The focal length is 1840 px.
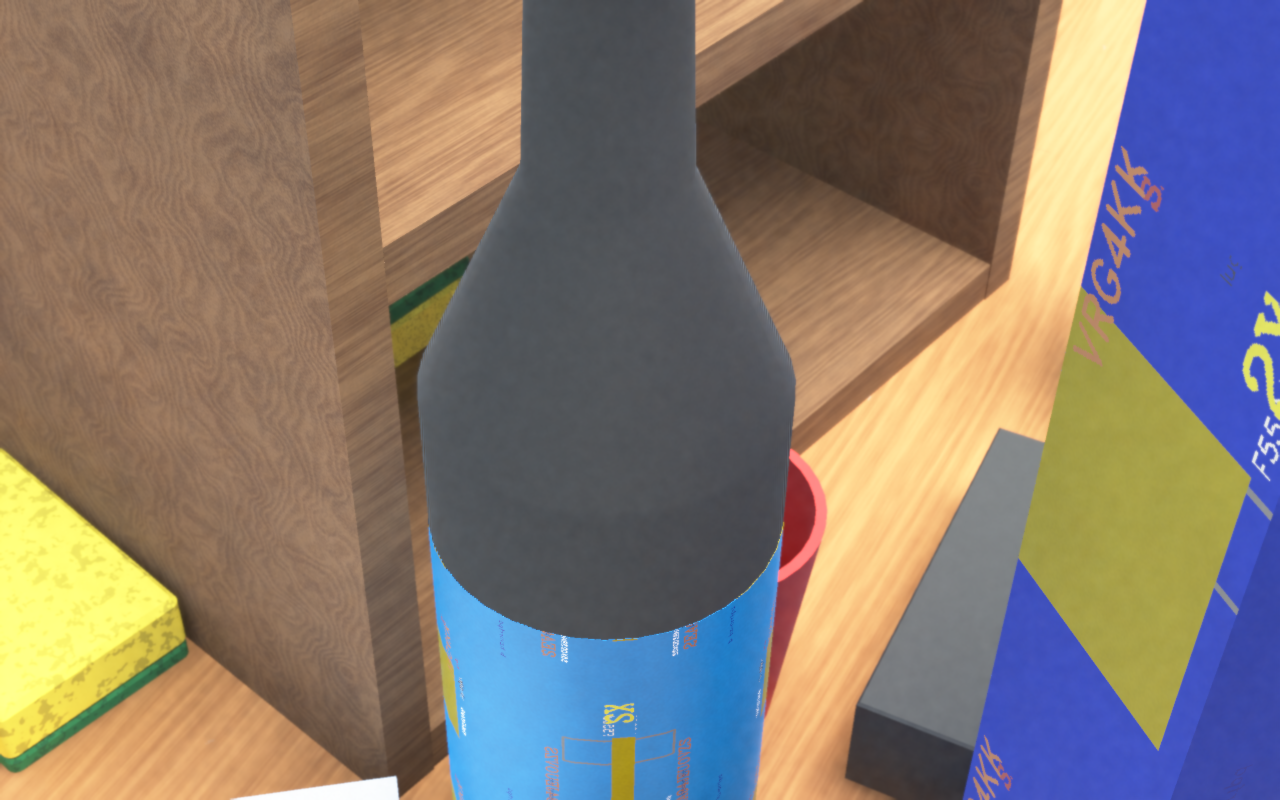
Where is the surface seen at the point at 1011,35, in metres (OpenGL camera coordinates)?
(0.124, 0.121, -0.613)

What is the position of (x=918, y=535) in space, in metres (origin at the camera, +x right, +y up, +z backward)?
(0.090, -0.044, -0.594)

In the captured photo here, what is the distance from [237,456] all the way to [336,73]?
136 millimetres

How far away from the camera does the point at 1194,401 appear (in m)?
0.285

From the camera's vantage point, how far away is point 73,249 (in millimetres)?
467

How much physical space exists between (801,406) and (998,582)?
108 mm

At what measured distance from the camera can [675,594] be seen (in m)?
0.361

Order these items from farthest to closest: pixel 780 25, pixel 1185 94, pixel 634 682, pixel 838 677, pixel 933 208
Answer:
1. pixel 933 208
2. pixel 838 677
3. pixel 780 25
4. pixel 634 682
5. pixel 1185 94

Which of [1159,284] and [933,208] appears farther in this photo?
[933,208]

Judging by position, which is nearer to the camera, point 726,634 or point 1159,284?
point 1159,284

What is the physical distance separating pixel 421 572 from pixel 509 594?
19.8cm

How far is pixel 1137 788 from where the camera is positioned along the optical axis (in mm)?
332

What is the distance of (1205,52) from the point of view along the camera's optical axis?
0.262 metres

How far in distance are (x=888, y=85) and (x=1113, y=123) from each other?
0.154 metres

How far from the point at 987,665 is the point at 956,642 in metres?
0.011

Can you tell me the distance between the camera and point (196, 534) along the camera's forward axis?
510 mm

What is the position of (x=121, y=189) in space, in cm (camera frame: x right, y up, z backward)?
(-12.1, 4.9, -43.1)

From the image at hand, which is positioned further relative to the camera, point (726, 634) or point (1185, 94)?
point (726, 634)

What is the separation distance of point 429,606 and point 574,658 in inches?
7.24

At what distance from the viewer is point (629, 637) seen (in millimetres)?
366

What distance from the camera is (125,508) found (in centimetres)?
53.7

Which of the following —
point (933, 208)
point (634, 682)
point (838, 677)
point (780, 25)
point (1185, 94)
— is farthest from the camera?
point (933, 208)

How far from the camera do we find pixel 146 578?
54.1 centimetres
